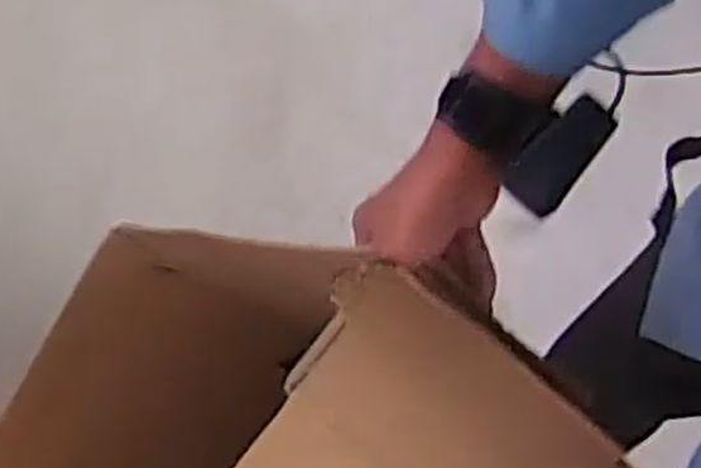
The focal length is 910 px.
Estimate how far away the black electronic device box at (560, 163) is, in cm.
50.8
